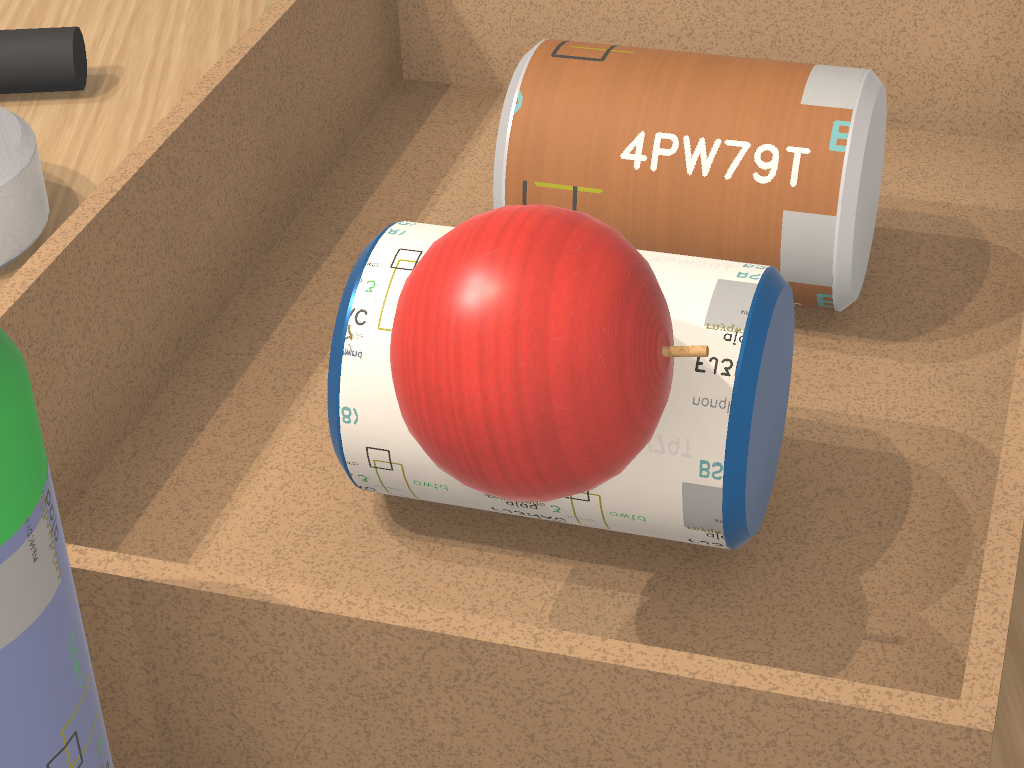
Comparing the spot at [173, 343] with the spot at [704, 371], the object at greater depth is the spot at [173, 343].
The estimated depth of the can @ [703, 156] from the camera is 0.577 meters.
Along the camera's viewing axis, the spot at [926, 142] is 0.704 meters out.
Between the spot at [139, 566] and the spot at [281, 97], the greater distance from the camera belongs to the spot at [281, 97].
By my estimate, the spot at [418, 158] is 0.709 meters from the camera.
